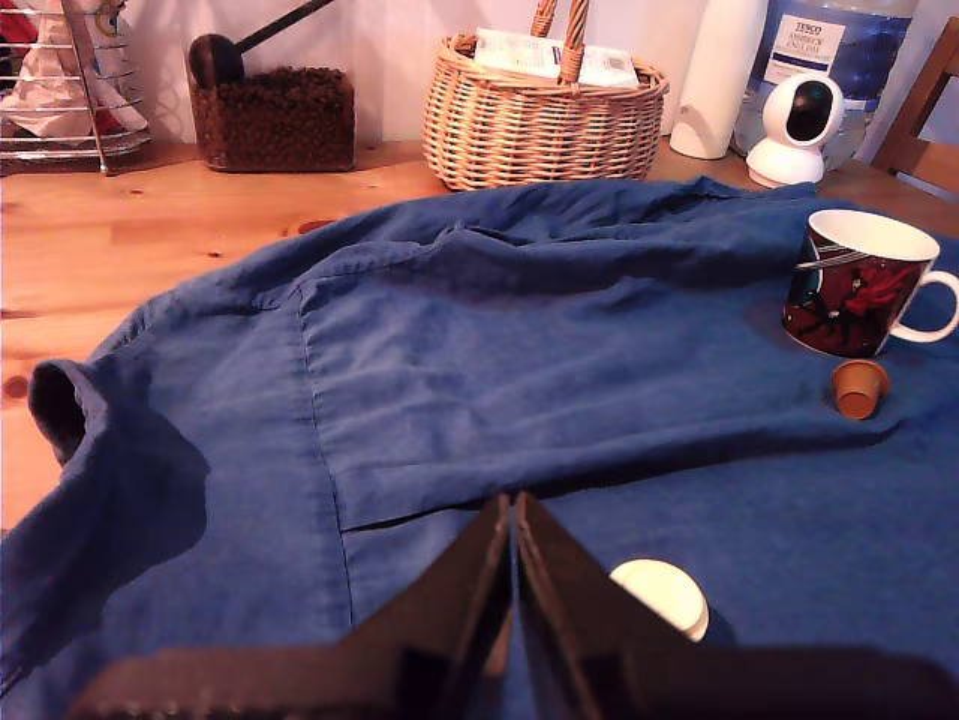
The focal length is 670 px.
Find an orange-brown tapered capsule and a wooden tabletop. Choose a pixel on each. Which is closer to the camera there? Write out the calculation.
Orange-brown tapered capsule: pixel (860, 386), depth ≈ 39.4 cm
Wooden tabletop: pixel (180, 227), depth ≈ 52.2 cm
Compare the depths: 39.4 < 52.2
Closer to the camera: orange-brown tapered capsule
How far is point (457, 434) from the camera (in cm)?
35.0
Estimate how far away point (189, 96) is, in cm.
63.6
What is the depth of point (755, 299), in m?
0.52
